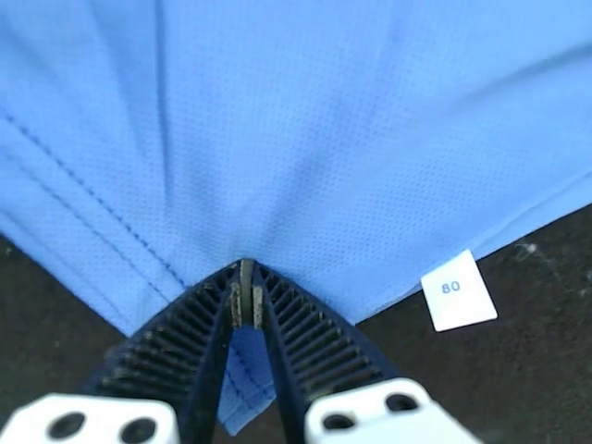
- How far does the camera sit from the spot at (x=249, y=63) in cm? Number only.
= 12.0
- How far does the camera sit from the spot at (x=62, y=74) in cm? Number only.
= 12.1
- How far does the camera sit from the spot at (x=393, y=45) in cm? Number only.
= 12.1
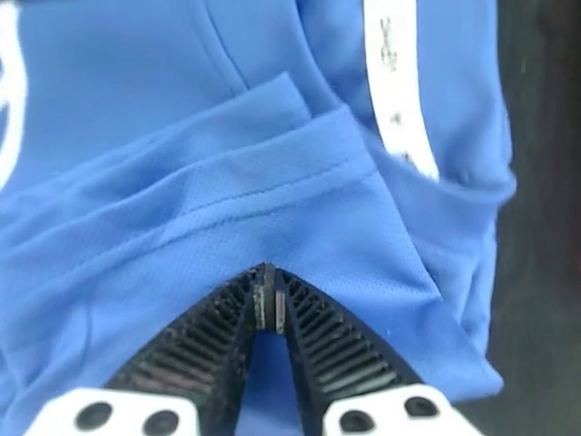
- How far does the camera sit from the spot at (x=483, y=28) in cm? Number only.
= 11.6
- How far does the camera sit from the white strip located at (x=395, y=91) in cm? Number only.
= 12.1
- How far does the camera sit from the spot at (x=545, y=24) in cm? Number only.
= 11.8
